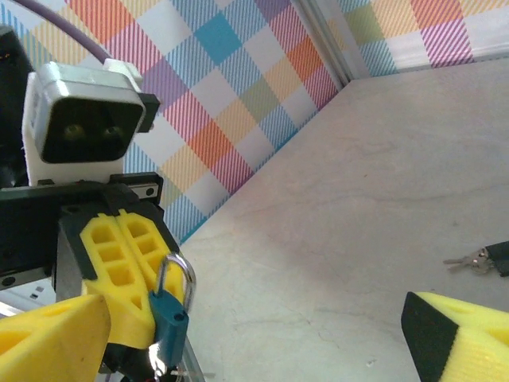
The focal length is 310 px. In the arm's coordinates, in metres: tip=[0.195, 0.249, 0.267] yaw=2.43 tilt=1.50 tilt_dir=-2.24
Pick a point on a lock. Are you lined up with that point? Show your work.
Lock: at (169, 330)
Spot straight below the gripper: below the picture
Error right in the picture ≈ -0.052 m
Error up in the picture ≈ 0.021 m
Picture right, in the arm's axes = (cos(yaw), sin(yaw)) = (cos(2.43), sin(2.43)) = (-0.757, 0.653)
Picture up, in the arm's axes = (-sin(yaw), cos(yaw)) = (-0.653, -0.757)
Move = error right × picture right + error up × picture up = -0.052 × (-0.757, 0.653) + 0.021 × (-0.653, -0.757) = (0.026, -0.050) m
New position = tip + move = (0.195, 0.249) + (0.026, -0.050) = (0.221, 0.199) m
Distance to move = √(0.026² + (-0.050)²) = 0.056 m
Lined up (within 0.02 m)? 0.056 ≥ 0.02, so no
